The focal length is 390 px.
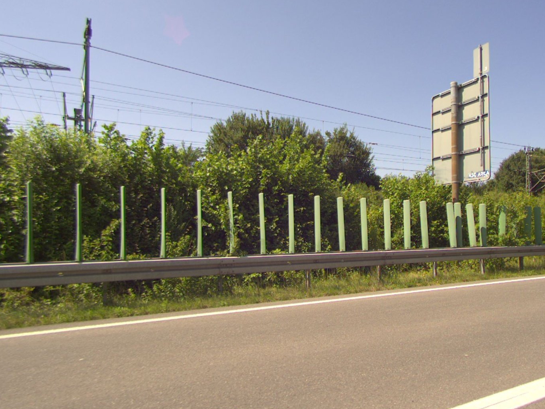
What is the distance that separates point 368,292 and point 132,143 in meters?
6.62

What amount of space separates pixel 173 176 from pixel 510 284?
8.55 meters

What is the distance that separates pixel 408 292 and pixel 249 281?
10.8 feet

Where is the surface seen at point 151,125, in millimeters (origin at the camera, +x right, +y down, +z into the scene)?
(-3401, -2139, 11386)

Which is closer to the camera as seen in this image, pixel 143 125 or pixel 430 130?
pixel 143 125

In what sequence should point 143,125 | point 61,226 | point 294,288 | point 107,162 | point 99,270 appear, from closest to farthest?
1. point 99,270
2. point 294,288
3. point 61,226
4. point 107,162
5. point 143,125

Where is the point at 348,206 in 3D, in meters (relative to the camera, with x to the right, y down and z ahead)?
(2.42, 0.05, 12.37)

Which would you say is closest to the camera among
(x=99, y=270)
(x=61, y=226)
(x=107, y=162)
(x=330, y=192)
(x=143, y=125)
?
(x=99, y=270)

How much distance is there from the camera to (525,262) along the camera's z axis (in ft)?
41.0

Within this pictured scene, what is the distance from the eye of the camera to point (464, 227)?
42.5 feet

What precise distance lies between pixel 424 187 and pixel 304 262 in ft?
25.0

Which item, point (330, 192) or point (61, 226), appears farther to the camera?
point (330, 192)

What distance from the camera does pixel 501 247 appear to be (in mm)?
11248

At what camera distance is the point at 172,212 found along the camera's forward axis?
389 inches

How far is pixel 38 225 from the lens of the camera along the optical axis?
820 centimetres

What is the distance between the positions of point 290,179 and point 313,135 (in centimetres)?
3936

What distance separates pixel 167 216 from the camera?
9.87 m

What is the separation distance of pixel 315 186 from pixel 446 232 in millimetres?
3892

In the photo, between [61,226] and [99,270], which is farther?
[61,226]

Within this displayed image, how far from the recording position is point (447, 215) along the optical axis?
10695mm

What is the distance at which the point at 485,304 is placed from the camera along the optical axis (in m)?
6.49

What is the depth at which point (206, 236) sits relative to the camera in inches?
410

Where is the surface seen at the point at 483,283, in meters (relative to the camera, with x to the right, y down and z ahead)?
(4.78, 1.72, 8.60)
